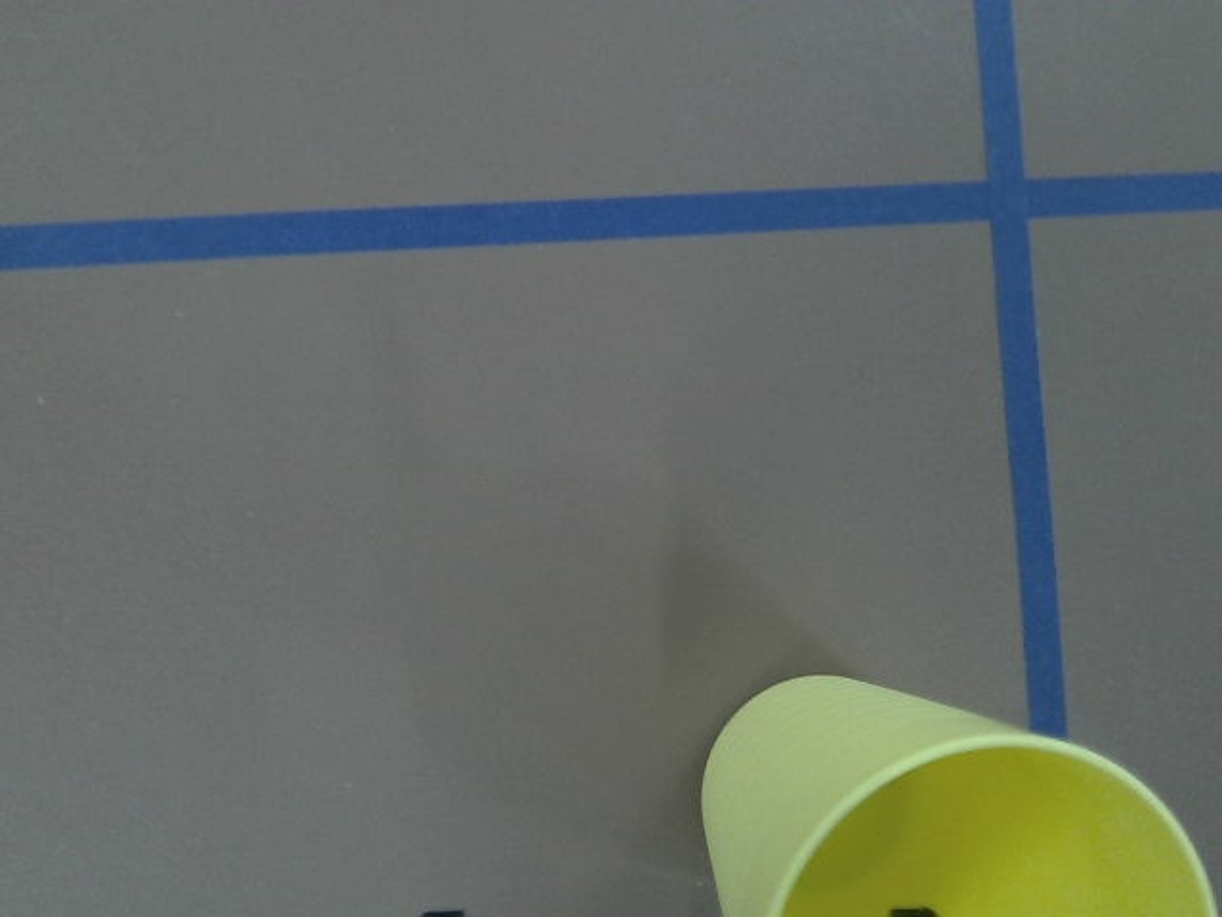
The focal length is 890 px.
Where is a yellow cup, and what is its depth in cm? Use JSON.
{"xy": [842, 778], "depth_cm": 14.9}
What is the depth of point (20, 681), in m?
0.20
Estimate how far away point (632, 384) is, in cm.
21.4
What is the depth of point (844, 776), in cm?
14.9
